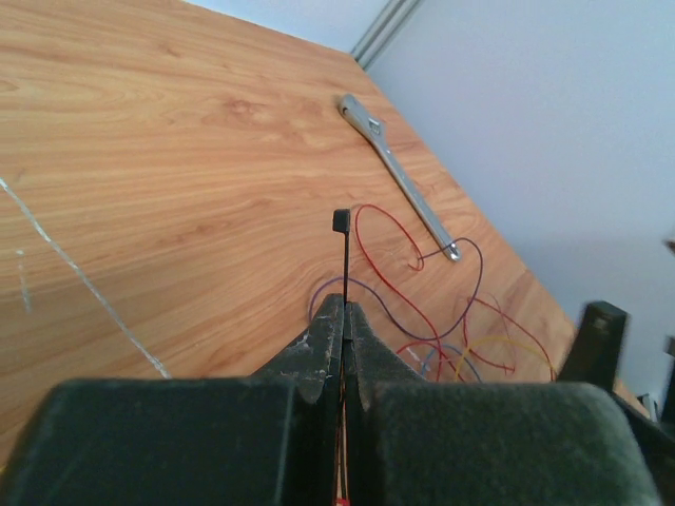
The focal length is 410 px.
Q: Is pixel (40, 290) more remote from the camera than pixel (627, 56)?
A: No.
Q: Camera-to-pixel (147, 94) range (centimeters)? Number only.
A: 28.9
Q: I need to know which of pixel (486, 349) and pixel (522, 225) is farther from the camera.
A: pixel (522, 225)
Q: Please tell me the depth of pixel (344, 179) as seen from the camera. In centimeters, please. Number only.
A: 40.3
Q: What is the depth value of pixel (422, 271) (centimeters)? Number only.
A: 39.4
Q: How far does pixel (344, 179) sit from pixel (147, 94) (centimeters)? Number only.
A: 18.5
Q: Distance of pixel (422, 271) relative to pixel (40, 290) (centimeters)? Number only.
A: 30.1
